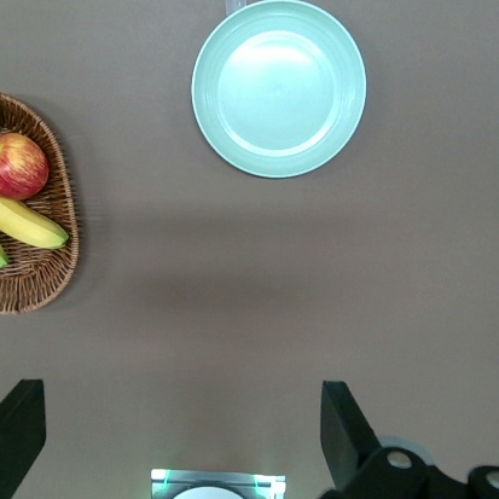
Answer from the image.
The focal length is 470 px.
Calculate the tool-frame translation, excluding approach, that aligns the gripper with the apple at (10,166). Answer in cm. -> Move 21.1 cm to the left and 8.4 cm up.
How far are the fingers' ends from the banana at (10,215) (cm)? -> My estimate: 44.3 cm.
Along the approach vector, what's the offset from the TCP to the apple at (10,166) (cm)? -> 34.9 cm in the pointing direction.
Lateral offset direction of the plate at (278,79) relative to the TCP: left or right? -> Right, no doubt.
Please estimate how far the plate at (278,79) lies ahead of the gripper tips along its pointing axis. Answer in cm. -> 39.8 cm along the approach axis.
